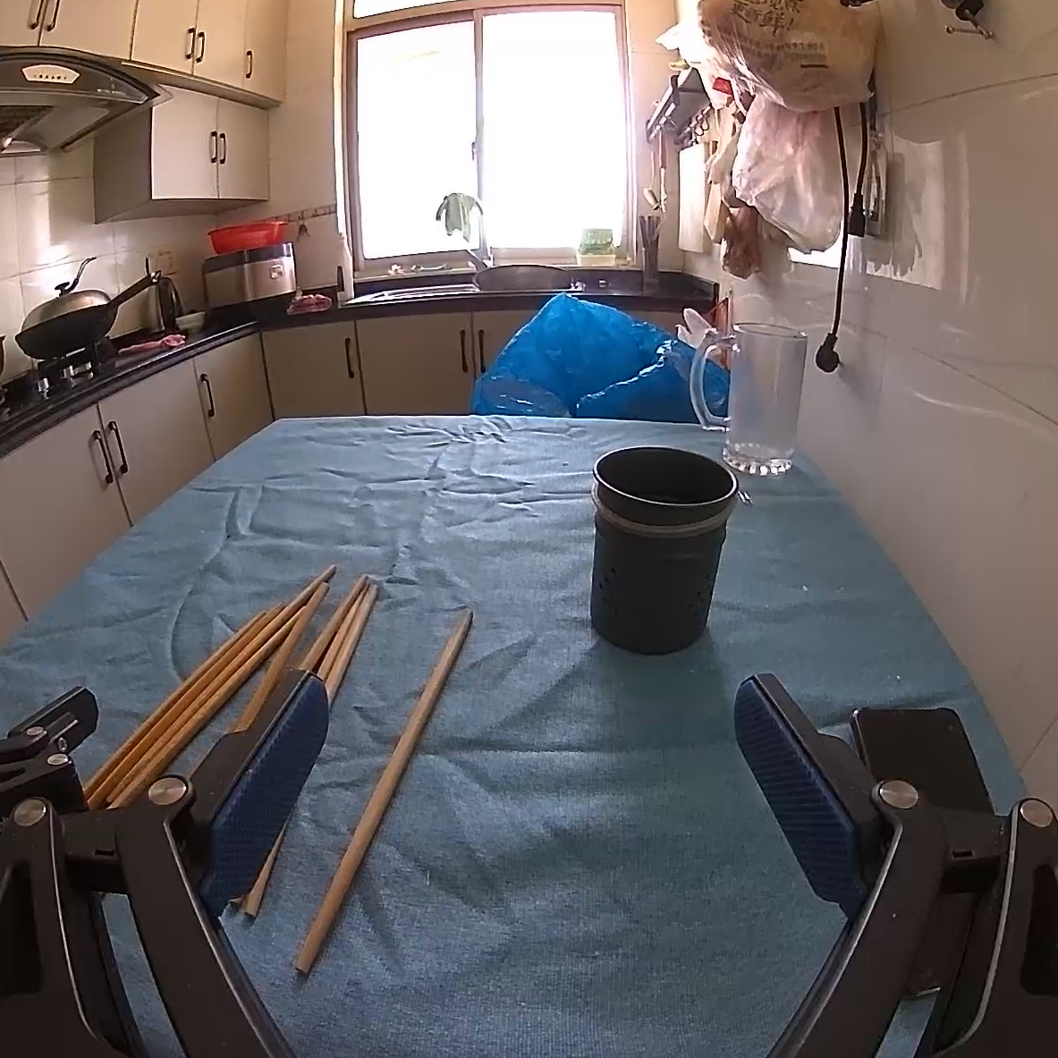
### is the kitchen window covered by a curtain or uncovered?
Uncovered, with bright light coming in

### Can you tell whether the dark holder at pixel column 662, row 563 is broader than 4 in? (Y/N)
N

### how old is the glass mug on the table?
Can't tell its age from a photo.

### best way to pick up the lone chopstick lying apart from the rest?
Close the jaws gently across its thin width near the middle, then lift straight up so it stays balanced.

